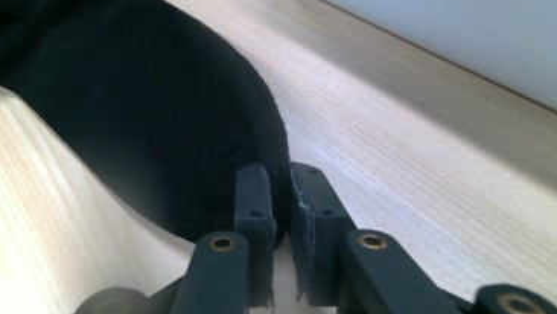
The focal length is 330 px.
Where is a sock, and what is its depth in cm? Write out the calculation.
Location: (146, 92)
Edges: (74, 151), (185, 13)
Apparent size = √((185 - 74)² + (151 - 13)²) = 177 px
True size ≈ 8.6 cm
Depth = focal length · true size / apparent size = 330 · 8.6 / 177 = 16.0 cm
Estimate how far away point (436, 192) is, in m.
0.117
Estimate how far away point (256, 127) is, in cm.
11.4
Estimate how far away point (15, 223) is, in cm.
14.4
